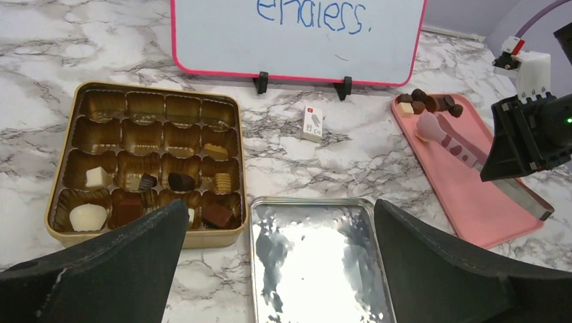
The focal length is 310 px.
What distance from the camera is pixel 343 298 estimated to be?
0.377 metres

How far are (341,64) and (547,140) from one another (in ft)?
1.013

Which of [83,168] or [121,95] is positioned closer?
[83,168]

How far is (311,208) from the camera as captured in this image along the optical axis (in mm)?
428

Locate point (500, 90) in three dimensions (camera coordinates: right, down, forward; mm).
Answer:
(532, -175, 758)

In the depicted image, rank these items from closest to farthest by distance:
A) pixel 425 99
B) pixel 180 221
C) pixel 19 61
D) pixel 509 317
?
1. pixel 509 317
2. pixel 180 221
3. pixel 19 61
4. pixel 425 99

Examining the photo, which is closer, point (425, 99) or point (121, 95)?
point (121, 95)

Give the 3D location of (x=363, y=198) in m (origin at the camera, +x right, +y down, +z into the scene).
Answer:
(0.115, 0.055, 0.460)

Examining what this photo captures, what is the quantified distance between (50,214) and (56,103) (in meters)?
0.177

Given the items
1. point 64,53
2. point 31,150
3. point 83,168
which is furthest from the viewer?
point 64,53

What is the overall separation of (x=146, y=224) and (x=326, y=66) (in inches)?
18.22

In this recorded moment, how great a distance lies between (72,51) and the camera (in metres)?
0.436

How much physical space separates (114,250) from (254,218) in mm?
311

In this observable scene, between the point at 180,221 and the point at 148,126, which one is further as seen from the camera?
the point at 148,126

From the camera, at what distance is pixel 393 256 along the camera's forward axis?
0.393 feet

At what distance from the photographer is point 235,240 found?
36.1 centimetres

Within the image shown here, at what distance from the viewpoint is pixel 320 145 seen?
0.489m

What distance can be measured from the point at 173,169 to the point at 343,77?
12.73 inches

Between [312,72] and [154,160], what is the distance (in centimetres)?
28.8

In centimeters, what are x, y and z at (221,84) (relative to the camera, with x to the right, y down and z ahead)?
(-9.9, -11.9, 48.9)

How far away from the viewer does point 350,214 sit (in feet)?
1.449

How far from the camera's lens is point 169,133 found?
0.380 metres

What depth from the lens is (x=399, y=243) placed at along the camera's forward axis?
113 millimetres
